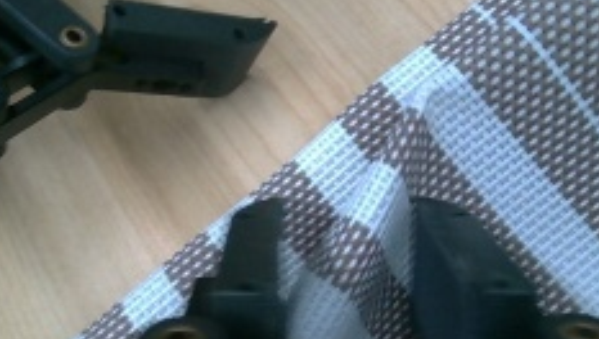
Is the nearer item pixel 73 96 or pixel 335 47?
pixel 73 96

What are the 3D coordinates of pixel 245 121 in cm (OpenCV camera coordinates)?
(-1.5, -1.3, 15.3)

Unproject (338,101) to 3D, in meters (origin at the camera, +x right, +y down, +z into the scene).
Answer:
(0.010, -0.018, 0.147)

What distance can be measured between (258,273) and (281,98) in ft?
0.286

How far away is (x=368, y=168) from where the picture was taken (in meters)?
0.090

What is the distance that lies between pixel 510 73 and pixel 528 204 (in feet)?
0.081

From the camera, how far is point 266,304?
68 millimetres

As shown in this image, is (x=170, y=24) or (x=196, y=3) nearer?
(x=170, y=24)

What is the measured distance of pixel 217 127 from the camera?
156mm

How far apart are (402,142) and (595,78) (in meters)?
0.042

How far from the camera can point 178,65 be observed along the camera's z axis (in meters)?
0.135

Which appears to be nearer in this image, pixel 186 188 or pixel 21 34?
pixel 21 34

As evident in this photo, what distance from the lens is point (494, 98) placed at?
0.337ft

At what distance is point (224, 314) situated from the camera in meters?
0.068

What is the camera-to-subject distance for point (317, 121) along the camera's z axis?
147mm

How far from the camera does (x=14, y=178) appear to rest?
170mm

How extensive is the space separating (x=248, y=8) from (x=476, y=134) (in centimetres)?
9.6

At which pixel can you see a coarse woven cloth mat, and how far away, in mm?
(579, 116), 91 mm
